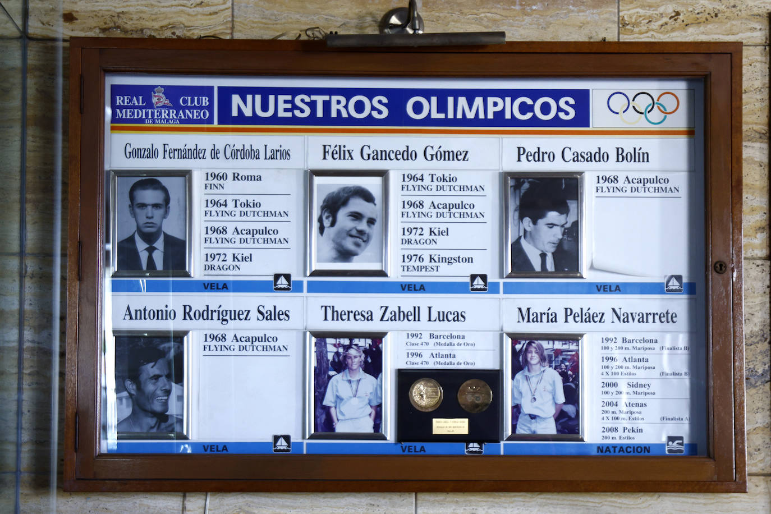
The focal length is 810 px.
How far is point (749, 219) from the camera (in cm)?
153.5
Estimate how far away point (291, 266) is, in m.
1.510
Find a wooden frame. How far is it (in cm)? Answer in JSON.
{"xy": [420, 468], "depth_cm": 148.9}
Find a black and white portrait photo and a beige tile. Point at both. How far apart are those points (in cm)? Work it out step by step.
Black and white portrait photo: at (151, 225), depth ≈ 150.4 cm
Beige tile: at (39, 365), depth ≈ 151.9 cm
Offset across the image ≈ 33.6 cm
Depth offset = 151.9 − 150.4 = 1.5 cm
Distance = √(offset across the image² + depth offset²) = √(33.6² + 1.5²) = 33.6 cm
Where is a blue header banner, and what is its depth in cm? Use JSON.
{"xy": [405, 108], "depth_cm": 152.2}
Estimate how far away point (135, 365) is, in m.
1.501
